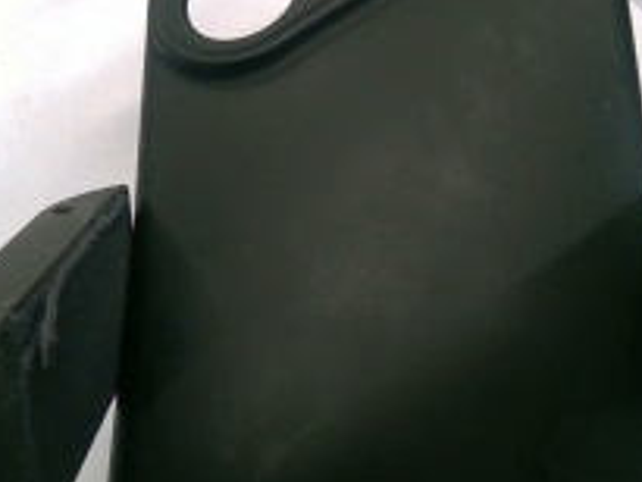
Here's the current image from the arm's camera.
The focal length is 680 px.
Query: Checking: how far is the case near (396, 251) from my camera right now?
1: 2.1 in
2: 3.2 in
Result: 2: 3.2 in
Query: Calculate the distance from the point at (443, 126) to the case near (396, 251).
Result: 0.7 in
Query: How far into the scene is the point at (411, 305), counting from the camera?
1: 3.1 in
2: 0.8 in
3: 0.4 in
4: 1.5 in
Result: 1: 3.1 in
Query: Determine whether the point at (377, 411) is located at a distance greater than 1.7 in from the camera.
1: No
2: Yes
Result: 2: Yes
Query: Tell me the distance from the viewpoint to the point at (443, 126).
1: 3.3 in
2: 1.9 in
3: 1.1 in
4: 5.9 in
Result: 1: 3.3 in
